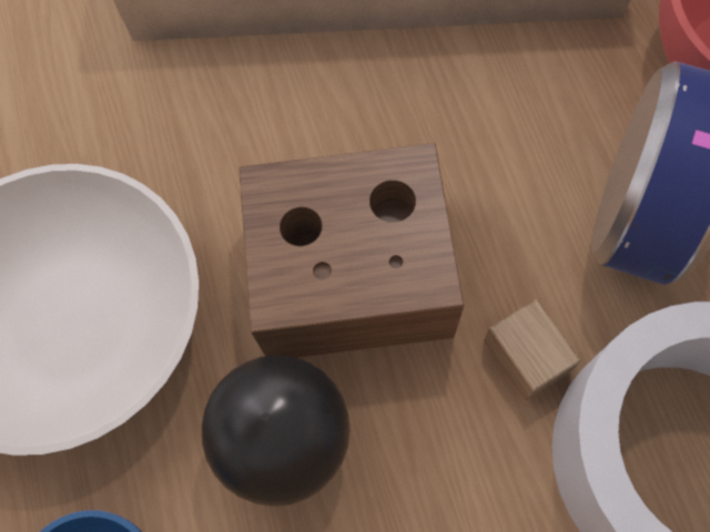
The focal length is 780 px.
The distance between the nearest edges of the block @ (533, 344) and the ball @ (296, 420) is 6.6 centimetres.
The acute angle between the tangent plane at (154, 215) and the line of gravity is 29 deg.
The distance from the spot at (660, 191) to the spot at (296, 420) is 15.2 centimetres.
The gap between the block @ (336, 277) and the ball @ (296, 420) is 0.6 centimetres.
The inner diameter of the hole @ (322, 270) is 0.7 centimetres.
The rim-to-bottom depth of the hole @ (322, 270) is 0.3 centimetres.
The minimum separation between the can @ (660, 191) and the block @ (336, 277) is 5.8 centimetres.
